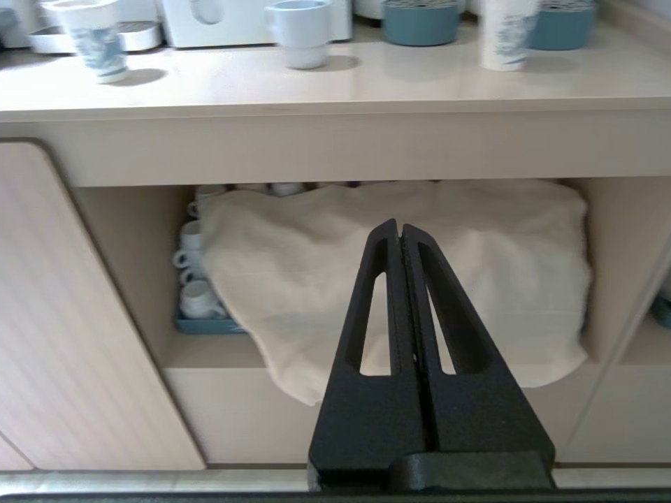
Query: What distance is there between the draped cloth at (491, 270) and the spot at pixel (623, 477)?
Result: 66.3 cm.
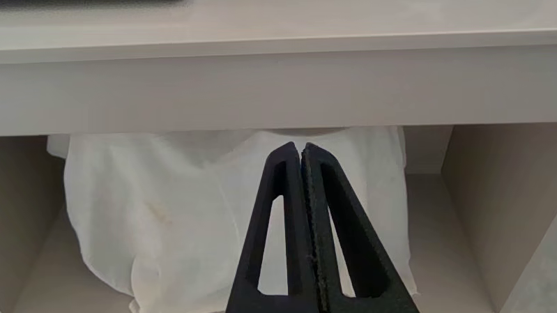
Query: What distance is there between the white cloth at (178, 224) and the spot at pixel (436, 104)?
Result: 41.5 cm.
